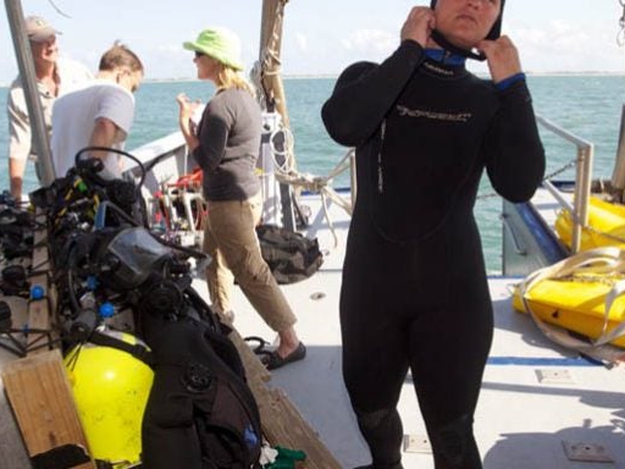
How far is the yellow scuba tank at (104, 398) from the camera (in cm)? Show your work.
Endpoints: (100, 327), (140, 462)
Actual size ≈ 31.5 cm
Size in pixels = √((140 − 100)² + (462 − 327)²) = 141 px
Focal length ≈ 580 px
Depth = focal length × actual size / size in pixels = 580 × 31.5 / 141 = 129.6 cm
